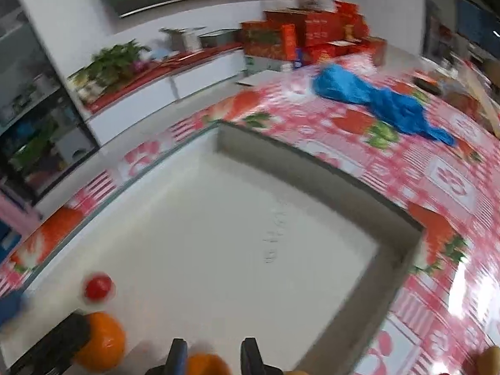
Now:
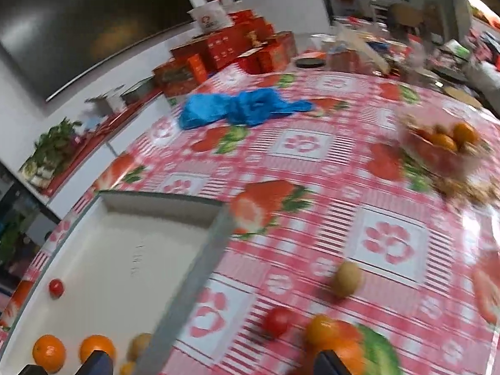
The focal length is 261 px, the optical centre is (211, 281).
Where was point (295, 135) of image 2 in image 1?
[445, 168]
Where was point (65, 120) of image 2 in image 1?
[133, 41]
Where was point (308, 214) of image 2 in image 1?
[465, 271]
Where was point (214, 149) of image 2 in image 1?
[362, 136]
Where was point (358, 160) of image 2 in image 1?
[496, 229]
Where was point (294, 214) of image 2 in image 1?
[454, 264]
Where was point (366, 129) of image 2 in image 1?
[498, 197]
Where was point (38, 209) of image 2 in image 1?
[76, 122]
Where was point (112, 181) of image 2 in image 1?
[231, 115]
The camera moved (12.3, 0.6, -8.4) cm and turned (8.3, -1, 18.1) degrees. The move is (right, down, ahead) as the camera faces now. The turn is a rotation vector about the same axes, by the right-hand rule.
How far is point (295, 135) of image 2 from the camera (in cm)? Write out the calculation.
Match in image 1: (445, 168)
Lens distortion: too large to triangulate
Estimated depth: about 30.0 cm
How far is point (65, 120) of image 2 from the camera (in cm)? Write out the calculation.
Match in image 1: (133, 41)
Lens distortion: too large to triangulate
Estimated depth: about 131.7 cm
